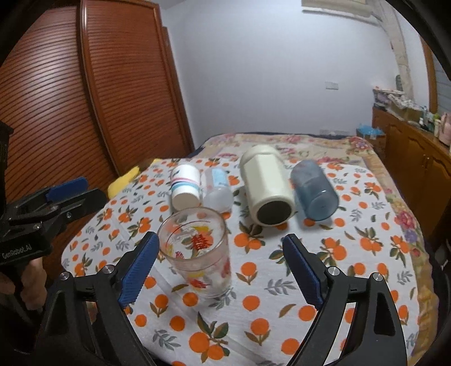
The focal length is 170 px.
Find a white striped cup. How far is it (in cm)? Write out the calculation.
Pixel: (185, 187)
Endpoints: (170, 187), (201, 186)
Span in the image = √((201 − 170)² + (187 − 186)²) = 31 px
Real span ≈ 5.9 cm
Depth = focal length × real span ÷ span in the image = 170 × 5.9 ÷ 31 = 32.4 cm
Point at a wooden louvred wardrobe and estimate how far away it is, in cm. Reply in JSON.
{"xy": [84, 98], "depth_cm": 59.6}
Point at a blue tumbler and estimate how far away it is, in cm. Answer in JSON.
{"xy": [313, 189], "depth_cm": 24.3}
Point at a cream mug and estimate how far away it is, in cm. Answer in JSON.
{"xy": [266, 184], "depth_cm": 24.7}
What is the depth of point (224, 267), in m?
0.155
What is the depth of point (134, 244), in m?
0.278
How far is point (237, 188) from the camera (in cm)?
37.5
